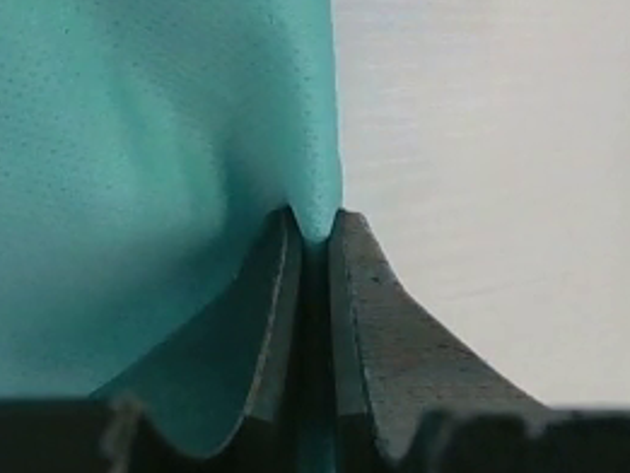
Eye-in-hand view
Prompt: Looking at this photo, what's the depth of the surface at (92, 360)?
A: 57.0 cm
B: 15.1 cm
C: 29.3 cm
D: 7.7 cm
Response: B

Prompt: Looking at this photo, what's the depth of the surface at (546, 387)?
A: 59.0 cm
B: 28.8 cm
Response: B

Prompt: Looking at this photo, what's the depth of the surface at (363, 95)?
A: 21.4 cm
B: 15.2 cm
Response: A

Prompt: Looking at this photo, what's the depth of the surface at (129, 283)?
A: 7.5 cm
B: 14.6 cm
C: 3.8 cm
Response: B

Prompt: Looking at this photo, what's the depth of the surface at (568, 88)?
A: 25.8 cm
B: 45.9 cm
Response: A

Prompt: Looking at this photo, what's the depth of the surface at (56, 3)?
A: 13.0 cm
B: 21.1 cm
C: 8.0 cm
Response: A

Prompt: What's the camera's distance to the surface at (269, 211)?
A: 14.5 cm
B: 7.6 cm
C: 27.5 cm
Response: A

